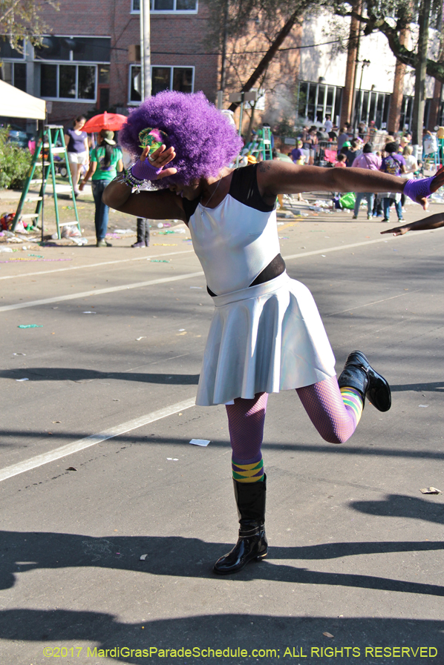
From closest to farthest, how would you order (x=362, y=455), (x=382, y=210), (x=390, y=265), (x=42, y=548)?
(x=42, y=548) < (x=362, y=455) < (x=390, y=265) < (x=382, y=210)

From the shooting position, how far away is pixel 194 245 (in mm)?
2972

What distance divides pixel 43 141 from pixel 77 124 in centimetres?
657

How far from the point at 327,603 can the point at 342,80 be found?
40.2 m

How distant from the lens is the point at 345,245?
13655mm

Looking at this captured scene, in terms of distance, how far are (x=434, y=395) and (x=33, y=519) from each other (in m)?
3.37

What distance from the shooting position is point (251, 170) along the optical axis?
287cm

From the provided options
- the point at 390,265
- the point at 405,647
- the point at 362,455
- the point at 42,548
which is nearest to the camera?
the point at 405,647

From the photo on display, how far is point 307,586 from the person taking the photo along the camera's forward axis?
2936 mm

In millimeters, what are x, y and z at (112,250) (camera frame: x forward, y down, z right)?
(12343, -1466, -1965)

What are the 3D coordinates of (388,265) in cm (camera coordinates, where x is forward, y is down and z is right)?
(1141, -111, 277)

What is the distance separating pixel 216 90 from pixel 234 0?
379 cm

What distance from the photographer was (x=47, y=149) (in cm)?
1279

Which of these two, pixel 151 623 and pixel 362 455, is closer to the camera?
pixel 151 623

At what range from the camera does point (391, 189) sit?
8.75ft

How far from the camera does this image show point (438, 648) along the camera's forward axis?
2561 millimetres

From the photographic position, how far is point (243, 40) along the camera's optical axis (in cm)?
3060

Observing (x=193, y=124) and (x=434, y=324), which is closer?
(x=193, y=124)

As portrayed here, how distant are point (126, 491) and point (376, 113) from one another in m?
44.6

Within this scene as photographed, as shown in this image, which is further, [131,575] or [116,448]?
[116,448]

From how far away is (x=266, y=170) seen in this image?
2.82 meters

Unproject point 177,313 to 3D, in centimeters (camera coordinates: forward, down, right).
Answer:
(784, -22, -50)

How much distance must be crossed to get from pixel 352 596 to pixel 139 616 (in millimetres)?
878
